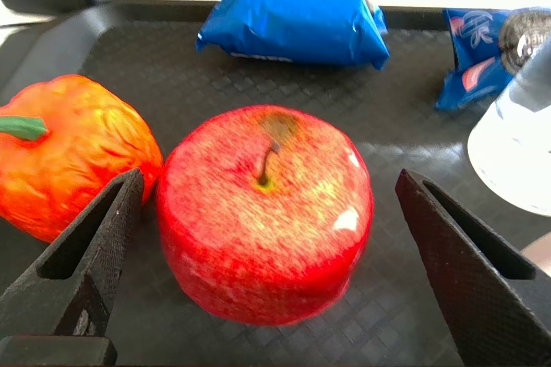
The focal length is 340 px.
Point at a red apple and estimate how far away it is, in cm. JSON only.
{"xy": [263, 213], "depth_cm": 10.1}
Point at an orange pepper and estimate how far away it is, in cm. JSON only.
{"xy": [60, 156], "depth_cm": 14.0}
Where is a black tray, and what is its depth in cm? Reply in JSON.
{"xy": [378, 130], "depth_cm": 20.3}
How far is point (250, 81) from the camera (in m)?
0.23
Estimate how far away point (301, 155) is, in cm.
10.9
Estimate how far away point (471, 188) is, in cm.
17.9
